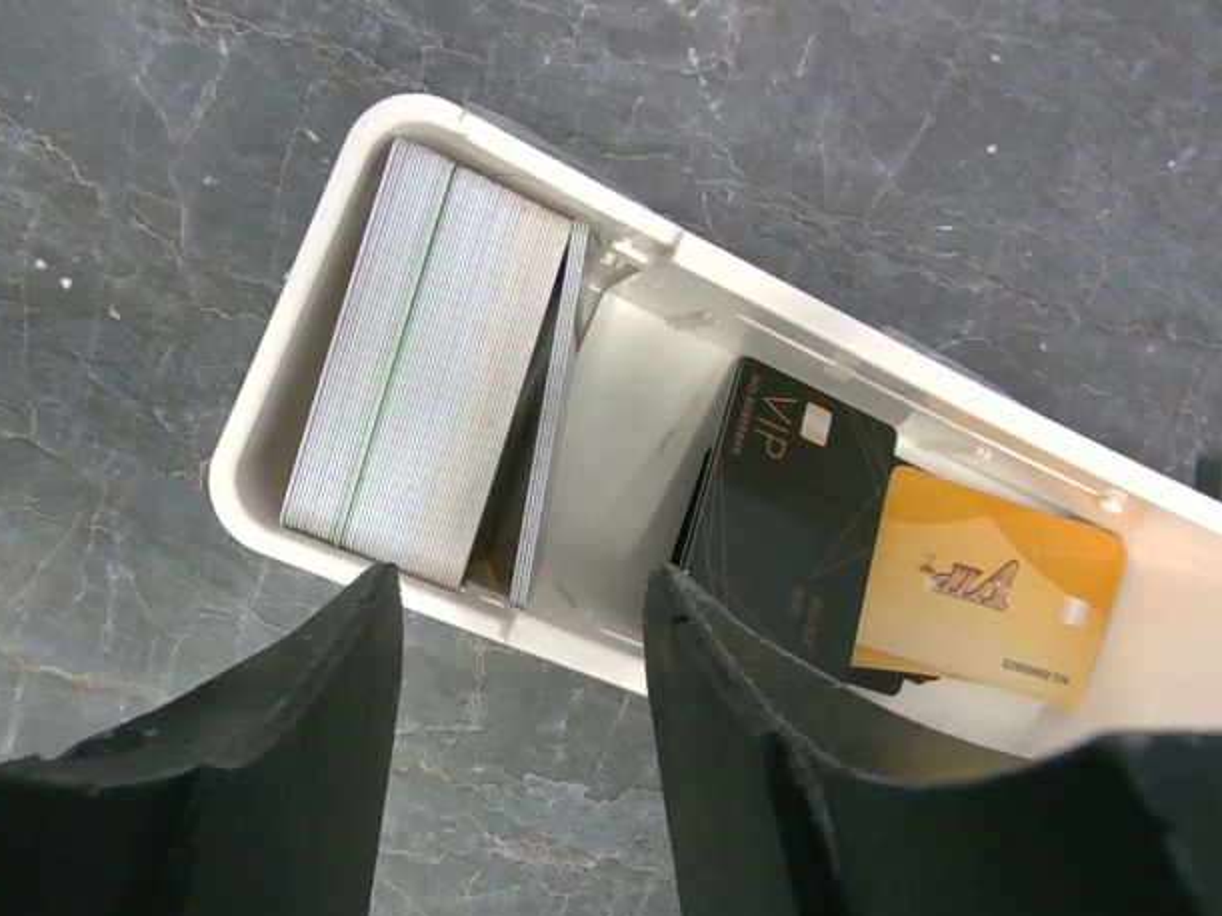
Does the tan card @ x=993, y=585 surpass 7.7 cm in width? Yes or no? No
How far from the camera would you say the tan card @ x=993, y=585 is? Roughly 26.0 cm.
